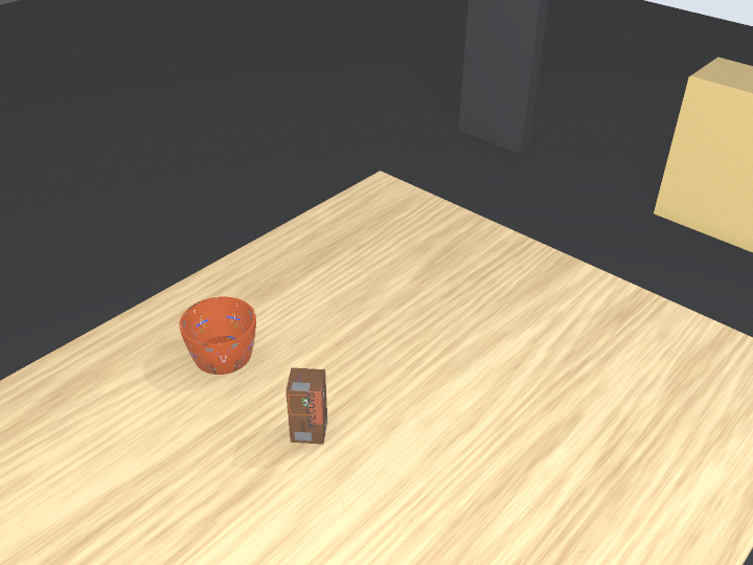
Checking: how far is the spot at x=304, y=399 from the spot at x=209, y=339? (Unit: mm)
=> Roughly 255 millimeters
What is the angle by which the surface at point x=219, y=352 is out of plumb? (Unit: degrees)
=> Roughly 7 deg
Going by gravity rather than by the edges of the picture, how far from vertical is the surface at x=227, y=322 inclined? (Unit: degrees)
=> Roughly 12 deg
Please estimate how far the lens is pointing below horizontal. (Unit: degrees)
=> Roughly 37 deg
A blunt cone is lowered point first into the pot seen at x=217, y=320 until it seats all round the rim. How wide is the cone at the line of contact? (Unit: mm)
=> Roughly 95 millimeters
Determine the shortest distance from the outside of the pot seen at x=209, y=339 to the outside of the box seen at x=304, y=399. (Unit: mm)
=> Roughly 112 millimeters
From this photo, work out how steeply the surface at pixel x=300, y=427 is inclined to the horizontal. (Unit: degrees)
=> Roughly 90 deg
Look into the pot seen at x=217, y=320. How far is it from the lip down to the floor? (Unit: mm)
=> Roughly 60 millimeters
